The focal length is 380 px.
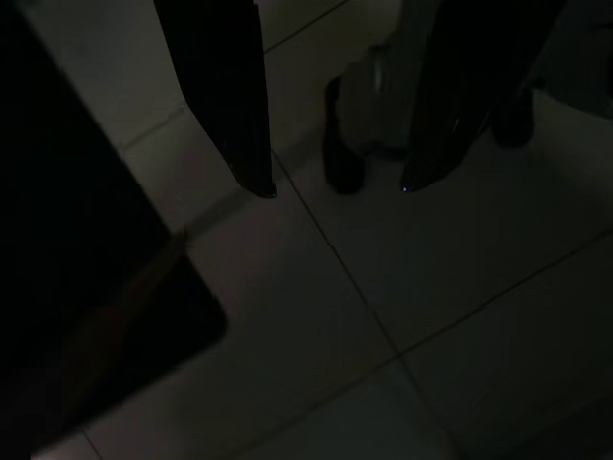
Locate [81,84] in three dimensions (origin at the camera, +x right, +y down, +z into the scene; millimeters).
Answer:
(-409, -274, 676)

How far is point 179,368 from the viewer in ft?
2.395

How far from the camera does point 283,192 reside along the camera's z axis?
0.679 m

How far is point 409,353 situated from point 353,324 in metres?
0.118

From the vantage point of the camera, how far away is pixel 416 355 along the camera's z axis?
706mm

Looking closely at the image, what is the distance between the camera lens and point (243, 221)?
0.688 m

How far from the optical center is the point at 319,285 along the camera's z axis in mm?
695

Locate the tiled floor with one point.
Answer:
(460, 287)

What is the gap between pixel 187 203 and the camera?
690 mm

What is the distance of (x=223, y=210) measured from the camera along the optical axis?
688 millimetres

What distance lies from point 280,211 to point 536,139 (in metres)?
0.470

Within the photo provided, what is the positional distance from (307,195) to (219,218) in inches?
6.53

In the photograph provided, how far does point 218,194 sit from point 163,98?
19.6 centimetres

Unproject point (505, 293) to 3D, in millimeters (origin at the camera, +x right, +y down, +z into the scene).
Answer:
(362, 105, 692)

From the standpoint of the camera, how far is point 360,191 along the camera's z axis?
0.674 metres
